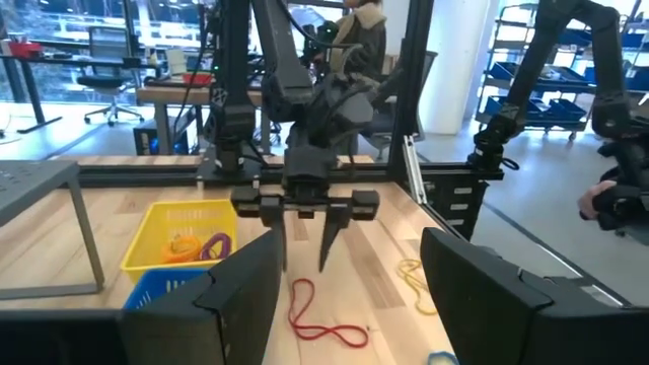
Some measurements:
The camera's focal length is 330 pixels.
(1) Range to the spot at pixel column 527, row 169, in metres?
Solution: 3.539 m.
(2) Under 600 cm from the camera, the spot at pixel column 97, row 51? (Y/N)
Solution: Y.
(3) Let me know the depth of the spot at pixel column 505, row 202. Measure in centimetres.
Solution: 271.6 cm.
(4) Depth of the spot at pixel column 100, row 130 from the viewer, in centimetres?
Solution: 371.5 cm.
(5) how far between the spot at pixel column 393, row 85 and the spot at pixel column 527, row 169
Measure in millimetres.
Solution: 3536 mm.
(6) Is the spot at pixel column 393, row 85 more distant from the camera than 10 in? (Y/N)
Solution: Y.
